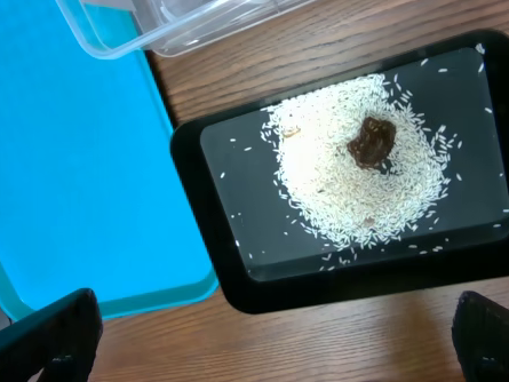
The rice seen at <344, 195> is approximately 12.7 centimeters in width.
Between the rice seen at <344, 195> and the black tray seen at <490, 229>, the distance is 12.7 centimeters.
